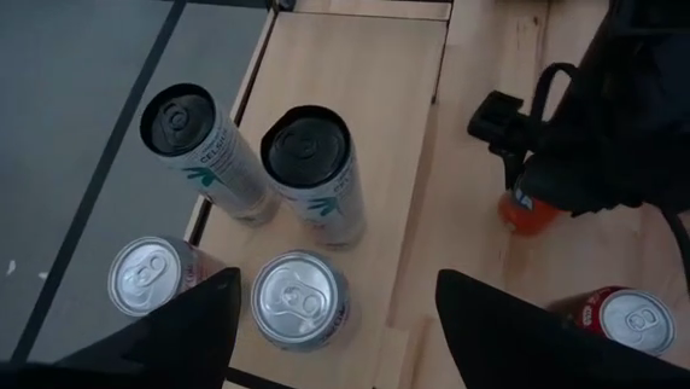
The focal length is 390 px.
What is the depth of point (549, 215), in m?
0.394
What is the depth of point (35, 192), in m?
1.707
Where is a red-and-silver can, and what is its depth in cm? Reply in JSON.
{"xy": [621, 313], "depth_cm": 32.5}
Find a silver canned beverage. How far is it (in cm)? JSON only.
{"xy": [189, 133], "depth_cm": 25.2}
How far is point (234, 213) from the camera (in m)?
0.347
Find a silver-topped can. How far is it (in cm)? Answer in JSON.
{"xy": [299, 296], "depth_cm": 23.5}
